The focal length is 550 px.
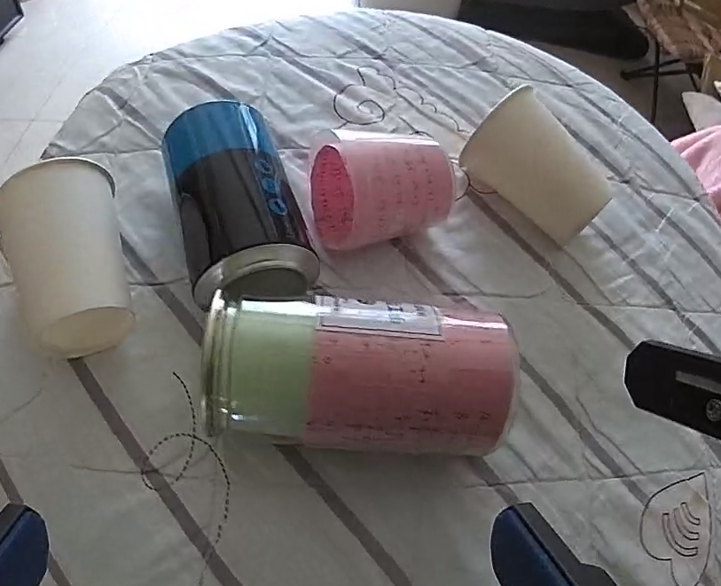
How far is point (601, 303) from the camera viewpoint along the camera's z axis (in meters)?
0.328

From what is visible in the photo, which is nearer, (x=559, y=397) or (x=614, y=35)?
(x=559, y=397)

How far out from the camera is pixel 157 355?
0.269 metres

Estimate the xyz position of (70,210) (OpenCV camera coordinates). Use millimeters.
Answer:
(-141, -44, 241)

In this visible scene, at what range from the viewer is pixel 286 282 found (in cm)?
25.6

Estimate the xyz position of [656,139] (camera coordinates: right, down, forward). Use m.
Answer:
(0.269, -0.141, 0.427)

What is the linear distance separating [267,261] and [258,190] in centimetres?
3.9

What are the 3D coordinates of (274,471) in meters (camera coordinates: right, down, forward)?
(-0.040, 0.085, 0.248)

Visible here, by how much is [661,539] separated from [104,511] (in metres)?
0.299

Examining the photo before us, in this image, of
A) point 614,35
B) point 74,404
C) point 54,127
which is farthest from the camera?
point 614,35

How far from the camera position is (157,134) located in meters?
0.350

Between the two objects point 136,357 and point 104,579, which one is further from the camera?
point 136,357

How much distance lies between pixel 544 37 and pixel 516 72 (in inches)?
62.97

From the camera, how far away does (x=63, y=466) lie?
231 millimetres

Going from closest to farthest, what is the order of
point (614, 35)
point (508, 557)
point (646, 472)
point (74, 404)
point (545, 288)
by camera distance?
point (508, 557), point (74, 404), point (646, 472), point (545, 288), point (614, 35)

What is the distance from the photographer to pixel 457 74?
1.386 ft

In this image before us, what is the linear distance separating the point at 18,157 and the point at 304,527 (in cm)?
143.0

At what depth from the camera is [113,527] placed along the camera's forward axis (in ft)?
0.726

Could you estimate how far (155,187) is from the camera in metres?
0.326

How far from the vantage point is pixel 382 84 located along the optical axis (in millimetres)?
403

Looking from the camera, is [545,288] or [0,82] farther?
[0,82]

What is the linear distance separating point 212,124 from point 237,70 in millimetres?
143

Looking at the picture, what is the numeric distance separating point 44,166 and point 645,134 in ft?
1.502
